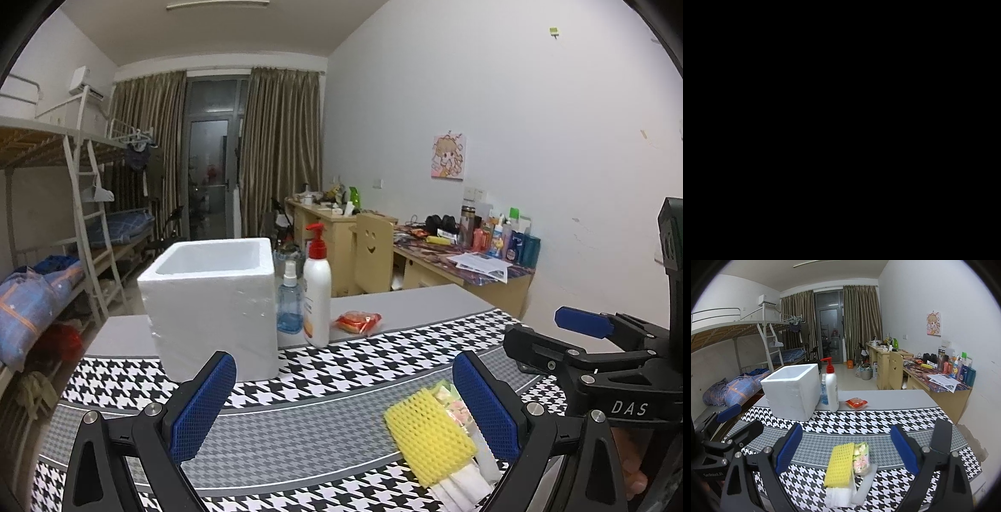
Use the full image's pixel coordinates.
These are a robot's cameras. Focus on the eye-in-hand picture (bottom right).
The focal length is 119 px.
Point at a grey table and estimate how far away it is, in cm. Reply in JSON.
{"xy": [894, 398], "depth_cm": 50.7}
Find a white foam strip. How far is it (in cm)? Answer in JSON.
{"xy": [865, 486], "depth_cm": 18.8}
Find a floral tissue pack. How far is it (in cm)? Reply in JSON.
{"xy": [861, 457], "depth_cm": 23.3}
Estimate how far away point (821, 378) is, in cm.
291.0
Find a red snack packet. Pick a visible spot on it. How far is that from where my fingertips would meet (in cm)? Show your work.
Where the fingertips would meet: pixel (847, 424), depth ≈ 12.9 cm
Red snack packet: pixel (856, 403), depth ≈ 44.6 cm
Ahead = object depth − fingertip depth = 44.6 − 12.9 = 31.7 cm
Right of the fingertips ≈ 3.9 cm
Down from the fingertips ≈ 0.7 cm
Straight-line distance = √(ahead² + right² + down²) = √(31.7² + 3.9² + 0.7²) = 31.9 cm
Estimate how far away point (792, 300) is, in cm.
283.1
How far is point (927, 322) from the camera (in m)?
1.105
